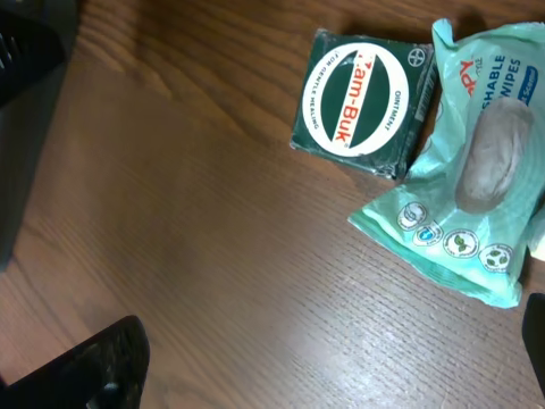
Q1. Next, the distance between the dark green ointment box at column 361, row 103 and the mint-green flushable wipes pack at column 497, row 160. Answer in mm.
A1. around 70 millimetres

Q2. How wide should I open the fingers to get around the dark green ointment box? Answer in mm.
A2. around 65 millimetres

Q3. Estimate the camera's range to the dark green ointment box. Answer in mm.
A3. around 181 millimetres

